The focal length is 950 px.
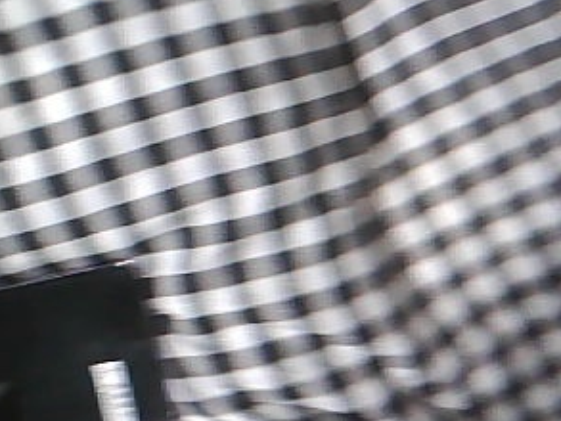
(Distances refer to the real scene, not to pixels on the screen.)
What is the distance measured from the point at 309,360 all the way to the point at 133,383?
0.078 meters

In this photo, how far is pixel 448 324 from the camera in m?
0.440

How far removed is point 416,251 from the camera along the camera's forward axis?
0.444m

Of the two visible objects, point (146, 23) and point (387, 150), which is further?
point (387, 150)

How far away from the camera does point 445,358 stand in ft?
1.422

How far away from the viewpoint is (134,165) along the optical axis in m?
0.407

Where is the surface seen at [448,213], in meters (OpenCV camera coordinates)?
(0.080, 0.001, 0.442)

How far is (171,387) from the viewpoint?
423 mm

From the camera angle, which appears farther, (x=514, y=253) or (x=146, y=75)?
(x=514, y=253)

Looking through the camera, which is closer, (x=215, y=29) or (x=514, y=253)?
(x=215, y=29)

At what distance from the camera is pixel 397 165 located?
1.462ft

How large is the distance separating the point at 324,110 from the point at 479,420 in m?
0.162

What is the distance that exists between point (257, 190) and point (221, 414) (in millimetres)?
100

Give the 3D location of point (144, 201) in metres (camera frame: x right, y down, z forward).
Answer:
(-0.057, -0.004, 0.410)

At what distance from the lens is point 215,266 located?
1.355ft

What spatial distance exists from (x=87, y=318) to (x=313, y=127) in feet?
0.423

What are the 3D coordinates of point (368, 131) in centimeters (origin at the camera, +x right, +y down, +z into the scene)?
(4.1, -3.7, 44.2)

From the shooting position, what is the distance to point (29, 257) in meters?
0.420

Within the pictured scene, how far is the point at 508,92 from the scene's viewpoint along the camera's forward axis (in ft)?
1.444

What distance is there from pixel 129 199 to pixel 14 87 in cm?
6.4

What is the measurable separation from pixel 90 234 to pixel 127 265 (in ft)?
0.066
